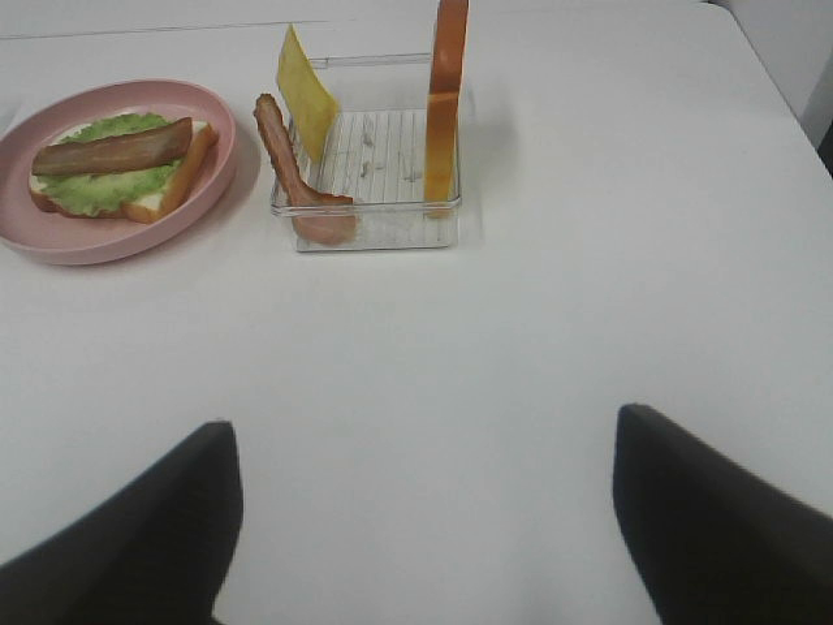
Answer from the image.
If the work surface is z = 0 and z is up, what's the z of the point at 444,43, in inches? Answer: Approx. 5.0 in
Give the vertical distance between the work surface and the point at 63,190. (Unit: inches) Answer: Approx. 1.0 in
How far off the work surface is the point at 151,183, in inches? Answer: Approx. 1.1 in
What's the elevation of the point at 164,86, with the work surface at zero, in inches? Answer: Approx. 1.1 in
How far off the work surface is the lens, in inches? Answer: Approx. 13.7 in
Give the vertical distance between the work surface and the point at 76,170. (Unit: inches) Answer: Approx. 1.1 in
